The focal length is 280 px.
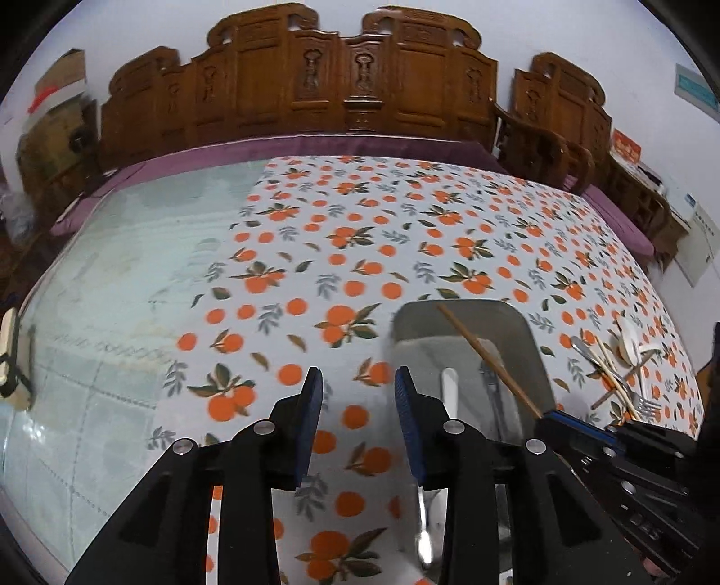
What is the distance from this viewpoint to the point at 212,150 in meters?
0.914

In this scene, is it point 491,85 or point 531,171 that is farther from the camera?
point 491,85

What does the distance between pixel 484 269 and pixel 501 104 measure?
1209mm

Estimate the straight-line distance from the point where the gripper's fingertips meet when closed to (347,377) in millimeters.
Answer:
103

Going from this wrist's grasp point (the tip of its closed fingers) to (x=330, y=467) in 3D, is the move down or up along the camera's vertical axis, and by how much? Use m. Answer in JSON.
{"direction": "down", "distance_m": 0.086}

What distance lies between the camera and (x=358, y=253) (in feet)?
1.082

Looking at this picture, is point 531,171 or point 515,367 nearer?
point 515,367

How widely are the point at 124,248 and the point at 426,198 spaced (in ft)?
1.745

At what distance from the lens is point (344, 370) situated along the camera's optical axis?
234 mm

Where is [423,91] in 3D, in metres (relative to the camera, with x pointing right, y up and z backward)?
(0.272, 0.910, -0.890)

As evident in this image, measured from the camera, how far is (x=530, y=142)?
691 mm

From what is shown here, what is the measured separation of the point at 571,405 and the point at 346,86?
1253 millimetres

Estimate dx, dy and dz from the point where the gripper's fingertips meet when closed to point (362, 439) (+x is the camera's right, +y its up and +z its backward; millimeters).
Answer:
(2, -68, -66)

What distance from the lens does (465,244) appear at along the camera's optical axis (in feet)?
1.162

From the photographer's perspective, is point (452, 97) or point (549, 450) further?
point (452, 97)

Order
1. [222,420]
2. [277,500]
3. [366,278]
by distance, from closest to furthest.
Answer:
[277,500]
[222,420]
[366,278]

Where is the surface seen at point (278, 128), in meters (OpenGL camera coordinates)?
(-0.349, 0.773, -0.984)

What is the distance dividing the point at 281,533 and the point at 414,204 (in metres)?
0.444

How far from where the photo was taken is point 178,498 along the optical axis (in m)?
0.046

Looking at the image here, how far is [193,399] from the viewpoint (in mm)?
204

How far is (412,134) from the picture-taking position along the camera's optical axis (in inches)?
39.70

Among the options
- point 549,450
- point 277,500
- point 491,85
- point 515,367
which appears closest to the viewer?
point 549,450

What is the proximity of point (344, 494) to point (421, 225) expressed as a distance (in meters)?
0.341

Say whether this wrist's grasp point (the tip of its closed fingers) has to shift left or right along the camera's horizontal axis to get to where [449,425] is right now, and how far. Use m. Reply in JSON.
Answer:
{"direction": "right", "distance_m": 0.029}

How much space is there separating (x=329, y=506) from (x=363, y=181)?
46.9cm

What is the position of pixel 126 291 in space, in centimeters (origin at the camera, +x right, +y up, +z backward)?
(-32.7, 2.1, -28.6)

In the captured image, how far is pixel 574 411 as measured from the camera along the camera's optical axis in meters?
0.204
